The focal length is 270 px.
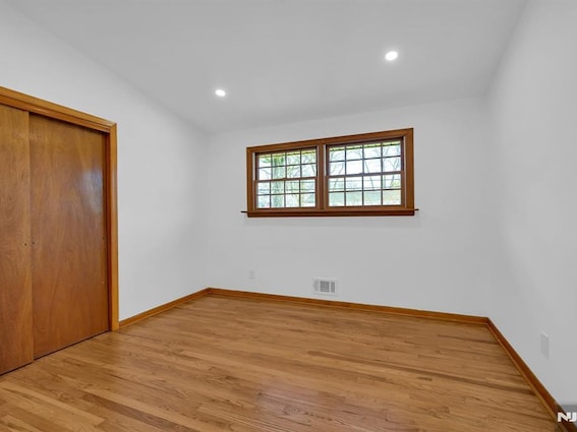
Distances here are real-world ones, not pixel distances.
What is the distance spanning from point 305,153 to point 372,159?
91cm

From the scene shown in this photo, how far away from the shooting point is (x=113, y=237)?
9.32 ft

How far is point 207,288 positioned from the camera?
4215 millimetres

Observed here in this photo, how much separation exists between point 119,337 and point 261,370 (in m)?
1.57

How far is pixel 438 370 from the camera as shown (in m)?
2.00

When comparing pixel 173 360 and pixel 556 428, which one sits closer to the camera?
pixel 556 428

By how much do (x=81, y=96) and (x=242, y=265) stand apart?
105 inches

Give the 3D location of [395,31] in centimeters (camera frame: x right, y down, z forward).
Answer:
(85, -146, 213)

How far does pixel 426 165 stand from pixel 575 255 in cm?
191

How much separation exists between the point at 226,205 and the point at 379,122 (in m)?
2.41

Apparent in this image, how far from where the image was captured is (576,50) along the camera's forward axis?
128 centimetres

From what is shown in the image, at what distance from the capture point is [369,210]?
326 cm

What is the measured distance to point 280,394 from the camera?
1.75 meters

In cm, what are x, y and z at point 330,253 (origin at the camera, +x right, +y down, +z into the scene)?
(54, 49, 351)

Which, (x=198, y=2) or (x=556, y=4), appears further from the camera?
(x=198, y=2)

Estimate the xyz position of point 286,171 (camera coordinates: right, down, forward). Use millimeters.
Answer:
(-23, -635, 3860)

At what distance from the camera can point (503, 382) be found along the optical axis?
183 cm

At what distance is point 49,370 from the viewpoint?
6.92 feet

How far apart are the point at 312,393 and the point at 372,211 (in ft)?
6.88

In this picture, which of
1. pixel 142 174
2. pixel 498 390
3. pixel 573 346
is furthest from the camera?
pixel 142 174

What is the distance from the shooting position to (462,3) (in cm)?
186

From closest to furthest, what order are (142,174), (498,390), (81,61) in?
(498,390)
(81,61)
(142,174)

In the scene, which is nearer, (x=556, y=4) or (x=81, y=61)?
(x=556, y=4)
